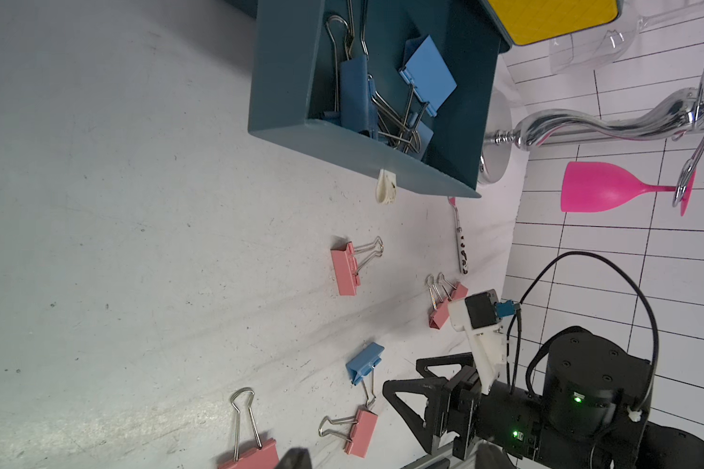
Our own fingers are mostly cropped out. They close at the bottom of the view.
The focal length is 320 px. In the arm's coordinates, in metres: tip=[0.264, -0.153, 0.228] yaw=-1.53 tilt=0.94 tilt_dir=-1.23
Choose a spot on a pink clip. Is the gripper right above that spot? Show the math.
Pink clip: at (348, 269)
Spot straight below the gripper: (141, 313)
Error right in the picture ≈ 0.181 m
Error up in the picture ≈ 0.002 m
Picture right, in the arm's axes = (cos(yaw), sin(yaw)) = (cos(-1.53), sin(-1.53)) = (0.041, -0.999)
Picture up, in the arm's axes = (-sin(yaw), cos(yaw)) = (0.999, 0.041)
Move = error right × picture right + error up × picture up = 0.181 × (0.041, -0.999) + 0.002 × (0.999, 0.041) = (0.009, -0.181) m
Target = tip + move = (0.264, -0.153) + (0.009, -0.181) = (0.273, -0.334) m
Distance to move = √(0.009² + (-0.181)²) = 0.181 m
Lined up (within 0.02 m)? 0.181 ≥ 0.02, so no
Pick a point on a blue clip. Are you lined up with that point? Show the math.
Blue clip: at (361, 366)
Spot straight below the gripper: (141, 313)
Error right in the picture ≈ 0.206 m
Error up in the picture ≈ -0.118 m
Picture right, in the arm's axes = (cos(yaw), sin(yaw)) = (cos(-1.53), sin(-1.53)) = (0.041, -0.999)
Picture up, in the arm's axes = (-sin(yaw), cos(yaw)) = (0.999, 0.041)
Move = error right × picture right + error up × picture up = 0.206 × (0.041, -0.999) + (-0.118) × (0.999, 0.041) = (-0.109, -0.211) m
Target = tip + move = (0.264, -0.153) + (-0.109, -0.211) = (0.155, -0.364) m
Distance to move = √((-0.109)² + (-0.211)²) = 0.237 m
Lined up (within 0.02 m)? 0.237 ≥ 0.02, so no
